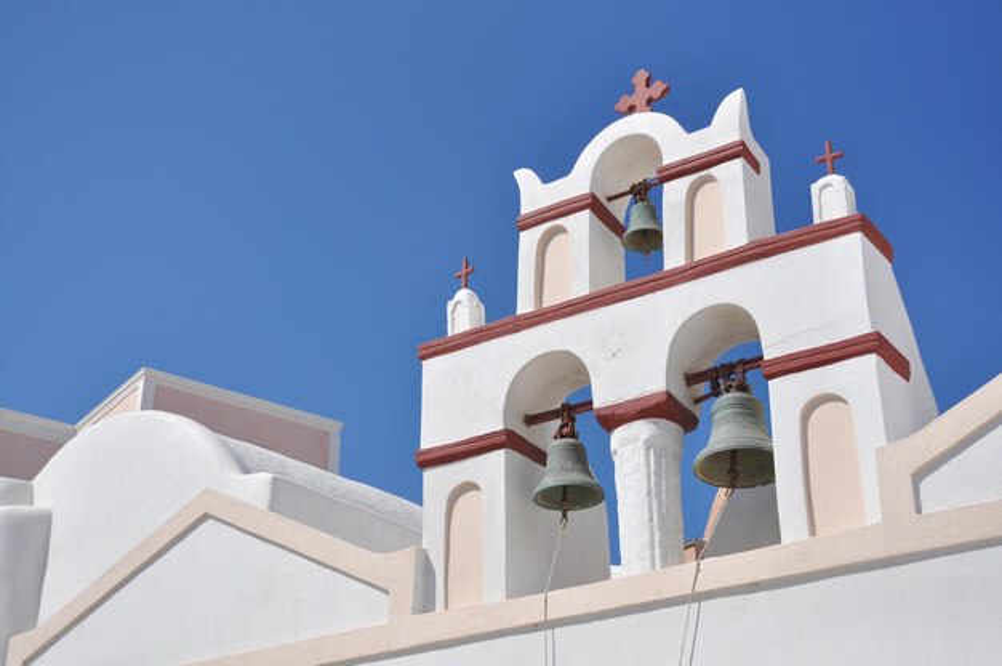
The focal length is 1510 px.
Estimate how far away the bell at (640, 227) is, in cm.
787.1
